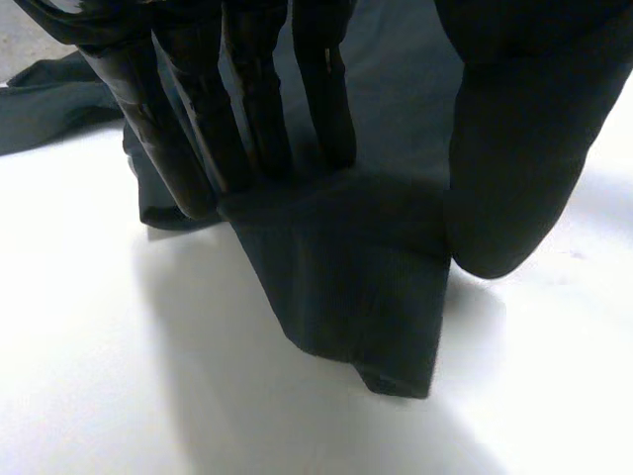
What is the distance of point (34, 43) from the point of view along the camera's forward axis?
24.05 inches

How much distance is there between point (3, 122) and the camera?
1.006 ft
